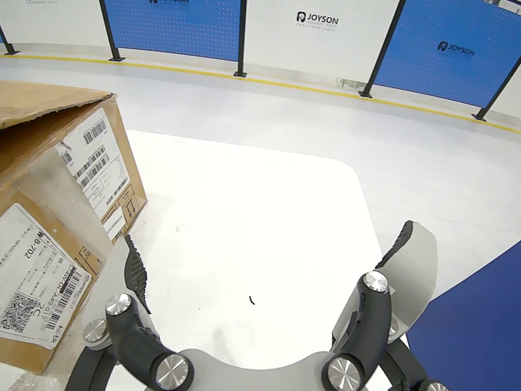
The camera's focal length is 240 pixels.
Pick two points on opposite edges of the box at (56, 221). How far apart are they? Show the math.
Physical size ≈ 25.7 cm
Edges: (56, 85), (56, 345)
Size in the image = 345 - 85 = 260 px
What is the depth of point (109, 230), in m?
0.294
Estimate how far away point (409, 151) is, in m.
1.922
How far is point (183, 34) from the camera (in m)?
2.438
